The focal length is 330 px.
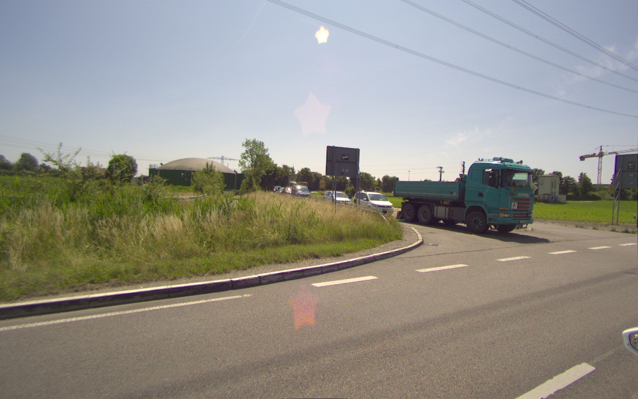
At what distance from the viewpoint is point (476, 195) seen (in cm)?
1564

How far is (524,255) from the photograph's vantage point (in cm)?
947

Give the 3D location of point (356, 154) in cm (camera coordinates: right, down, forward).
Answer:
(201, -262, 1896)

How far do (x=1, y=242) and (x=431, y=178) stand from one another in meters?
17.0

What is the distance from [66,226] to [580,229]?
75.7ft

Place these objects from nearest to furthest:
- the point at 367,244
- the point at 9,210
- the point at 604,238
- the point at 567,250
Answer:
the point at 9,210 → the point at 367,244 → the point at 567,250 → the point at 604,238

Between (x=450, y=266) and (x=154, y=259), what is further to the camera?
(x=450, y=266)

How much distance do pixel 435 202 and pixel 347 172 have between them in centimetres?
517

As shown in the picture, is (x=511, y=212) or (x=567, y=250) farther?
(x=511, y=212)

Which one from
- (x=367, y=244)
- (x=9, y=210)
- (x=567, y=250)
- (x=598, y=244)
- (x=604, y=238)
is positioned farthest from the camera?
(x=604, y=238)

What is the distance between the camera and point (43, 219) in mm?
6495

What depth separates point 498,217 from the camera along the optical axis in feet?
48.2

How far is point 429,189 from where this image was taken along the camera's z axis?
720 inches

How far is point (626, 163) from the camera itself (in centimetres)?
2579

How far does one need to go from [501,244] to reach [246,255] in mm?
9206

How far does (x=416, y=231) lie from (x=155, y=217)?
9.67 m

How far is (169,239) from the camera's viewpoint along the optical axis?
7.51m

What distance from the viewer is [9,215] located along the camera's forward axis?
7.06 m

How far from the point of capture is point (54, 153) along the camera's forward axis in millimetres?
14551

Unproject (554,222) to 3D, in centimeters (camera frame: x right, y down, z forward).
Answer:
(1680, 141, 2362)

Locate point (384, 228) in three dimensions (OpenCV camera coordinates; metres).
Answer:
(2.30, 0.91, 11.90)

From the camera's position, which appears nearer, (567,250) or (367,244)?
(367,244)

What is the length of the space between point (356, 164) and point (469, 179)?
239 inches
